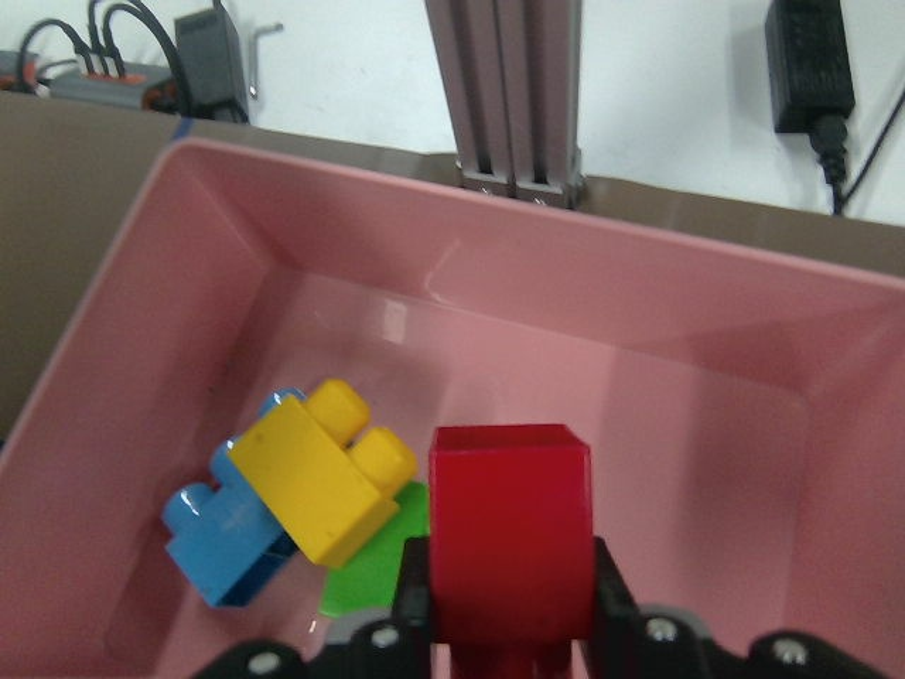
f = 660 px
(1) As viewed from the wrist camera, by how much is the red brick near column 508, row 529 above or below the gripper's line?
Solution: up 2.5cm
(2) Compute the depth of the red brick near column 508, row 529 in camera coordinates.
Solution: 12.6cm
